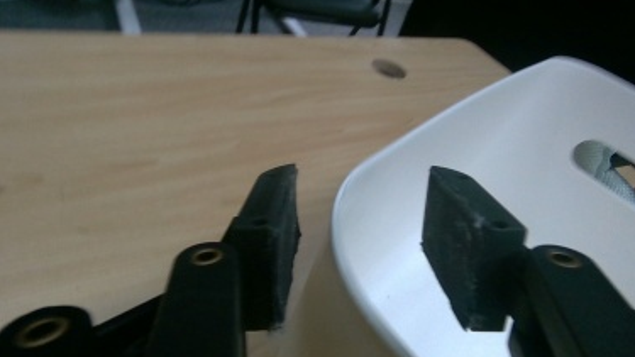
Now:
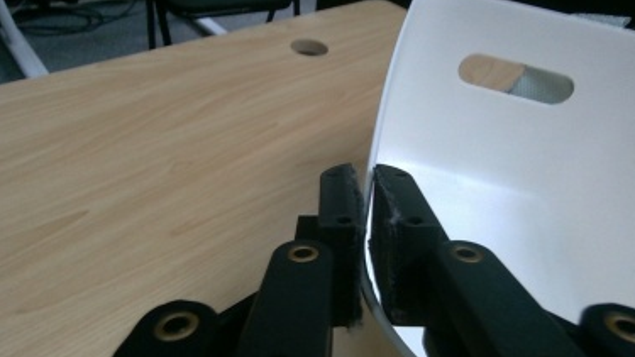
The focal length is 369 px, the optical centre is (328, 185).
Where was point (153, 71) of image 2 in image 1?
[242, 54]
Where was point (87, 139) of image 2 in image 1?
[172, 98]
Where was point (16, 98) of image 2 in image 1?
[122, 48]
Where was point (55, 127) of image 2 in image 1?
[148, 81]
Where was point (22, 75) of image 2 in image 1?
[119, 31]
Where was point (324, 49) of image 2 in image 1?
[402, 74]
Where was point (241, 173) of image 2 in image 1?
[298, 166]
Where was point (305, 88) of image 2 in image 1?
[376, 105]
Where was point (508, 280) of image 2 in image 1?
on the gripper
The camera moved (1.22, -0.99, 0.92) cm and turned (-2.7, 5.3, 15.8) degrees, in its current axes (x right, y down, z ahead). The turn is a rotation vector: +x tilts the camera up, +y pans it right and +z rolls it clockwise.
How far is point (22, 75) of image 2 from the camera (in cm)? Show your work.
In image 1: (119, 31)
Lens distortion: small
Without the rotation = (119, 31) rotated by (2.7, -5.3, -15.8) degrees = (27, 73)
Parallax in x = 27 - 22 = 5 px, too small to triangulate
Depth by eye ≈ 133.2 cm
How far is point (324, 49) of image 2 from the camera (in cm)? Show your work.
In image 1: (402, 74)
Lens distortion: small
Without the rotation = (402, 74) rotated by (2.7, -5.3, -15.8) degrees = (333, 45)
Parallax in x = 333 - 324 = 9 px, too small to triangulate
Depth by eye ≈ 48.8 cm
